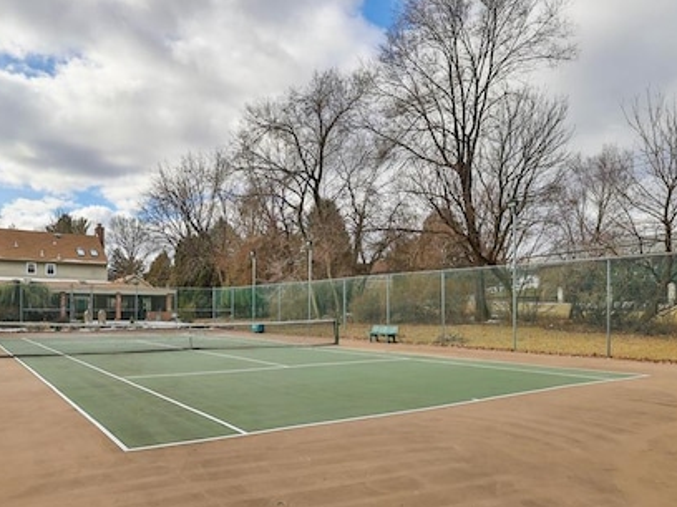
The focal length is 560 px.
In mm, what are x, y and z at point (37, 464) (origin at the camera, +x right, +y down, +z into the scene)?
(-2576, 1808, 4437)

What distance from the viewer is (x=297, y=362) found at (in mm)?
13216

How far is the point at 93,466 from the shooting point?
4.43 meters

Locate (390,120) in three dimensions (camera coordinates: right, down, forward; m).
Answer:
(2.51, -6.64, 28.72)

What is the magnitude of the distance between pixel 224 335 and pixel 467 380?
16.5 metres

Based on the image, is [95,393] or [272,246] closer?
[95,393]

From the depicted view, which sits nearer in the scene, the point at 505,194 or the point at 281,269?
the point at 505,194

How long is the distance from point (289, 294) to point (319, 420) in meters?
21.0

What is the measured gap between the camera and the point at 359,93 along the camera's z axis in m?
33.1

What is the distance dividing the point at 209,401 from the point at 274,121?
1140 inches

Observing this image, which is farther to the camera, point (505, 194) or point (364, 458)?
point (505, 194)

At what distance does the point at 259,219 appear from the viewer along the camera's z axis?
36388mm

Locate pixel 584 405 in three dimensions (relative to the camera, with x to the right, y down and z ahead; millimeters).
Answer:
(3331, 2085, 7856)

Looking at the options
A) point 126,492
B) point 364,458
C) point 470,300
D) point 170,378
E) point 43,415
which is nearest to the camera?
point 126,492

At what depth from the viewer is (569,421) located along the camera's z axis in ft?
22.1

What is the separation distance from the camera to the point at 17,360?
1275 cm

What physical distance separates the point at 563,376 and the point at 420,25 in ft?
72.6

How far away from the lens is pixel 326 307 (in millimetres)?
25431

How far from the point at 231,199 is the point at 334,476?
37.7 m

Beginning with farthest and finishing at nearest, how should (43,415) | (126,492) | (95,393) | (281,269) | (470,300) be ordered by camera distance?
(281,269) > (470,300) > (95,393) > (43,415) > (126,492)

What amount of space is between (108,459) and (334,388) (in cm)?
480

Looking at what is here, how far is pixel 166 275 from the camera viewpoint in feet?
169

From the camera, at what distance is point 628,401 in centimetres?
821
